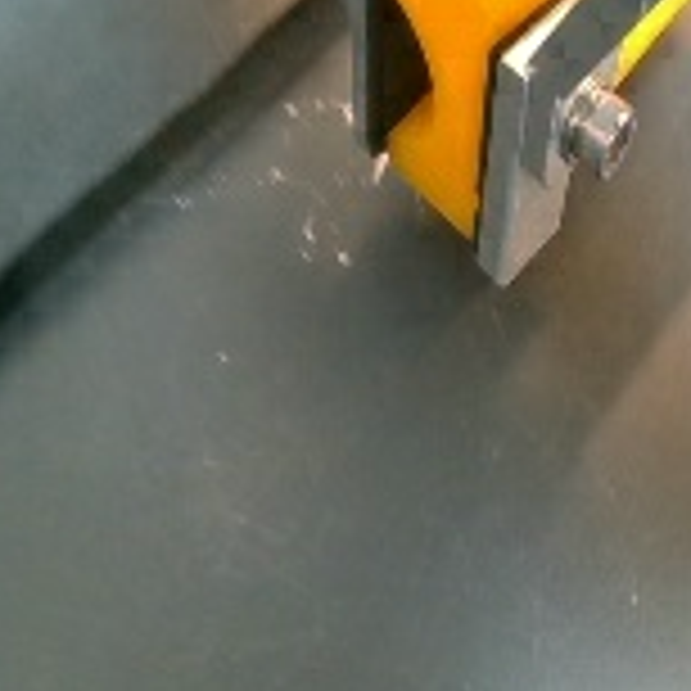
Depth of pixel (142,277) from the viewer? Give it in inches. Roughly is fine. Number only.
7

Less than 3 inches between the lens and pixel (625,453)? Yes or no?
No.

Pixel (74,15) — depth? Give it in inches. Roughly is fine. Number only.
6

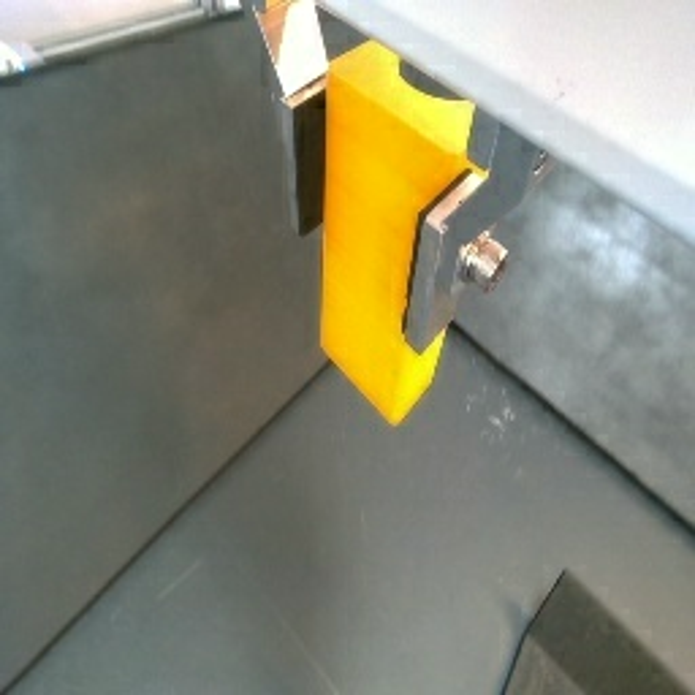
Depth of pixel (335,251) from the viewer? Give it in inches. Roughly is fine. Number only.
6

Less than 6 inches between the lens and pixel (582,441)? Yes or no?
No.

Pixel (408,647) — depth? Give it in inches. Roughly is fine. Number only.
10

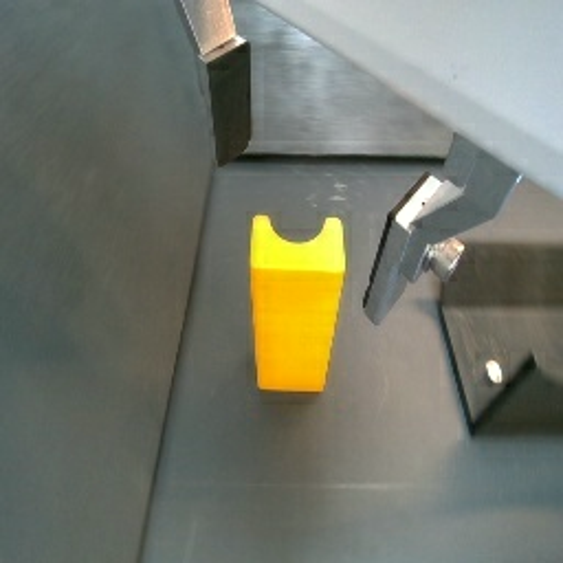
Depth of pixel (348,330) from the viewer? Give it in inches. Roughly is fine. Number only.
11

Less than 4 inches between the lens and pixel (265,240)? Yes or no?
No.

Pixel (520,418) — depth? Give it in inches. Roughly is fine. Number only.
8

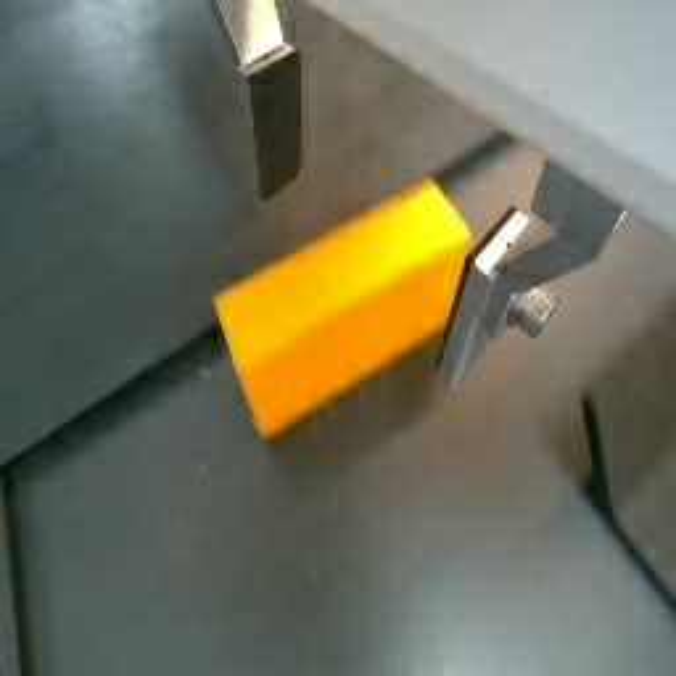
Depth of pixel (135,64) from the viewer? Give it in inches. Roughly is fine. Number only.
7

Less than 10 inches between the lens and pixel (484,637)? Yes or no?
Yes.

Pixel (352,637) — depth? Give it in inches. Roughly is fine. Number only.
6

